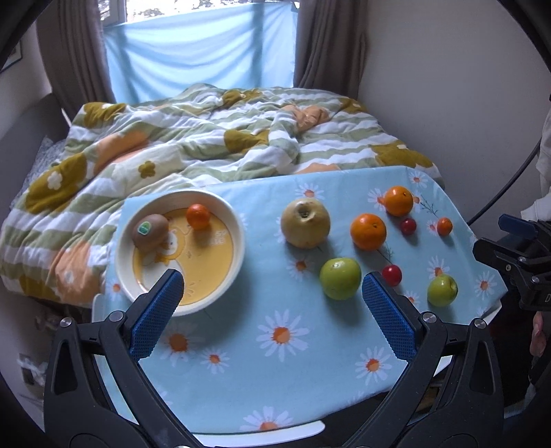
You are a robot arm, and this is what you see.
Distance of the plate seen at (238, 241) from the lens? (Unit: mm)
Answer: I'd say 281 mm.
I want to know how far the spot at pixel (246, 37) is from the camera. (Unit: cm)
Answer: Looks like 103.9 cm.
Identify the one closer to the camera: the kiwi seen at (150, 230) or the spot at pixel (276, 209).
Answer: The kiwi seen at (150, 230) is closer to the camera.
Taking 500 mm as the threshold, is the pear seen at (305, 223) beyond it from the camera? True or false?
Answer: false
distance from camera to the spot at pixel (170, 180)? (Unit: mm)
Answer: Maybe 632 mm.
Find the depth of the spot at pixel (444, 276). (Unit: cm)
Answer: Roughly 23.0 cm.
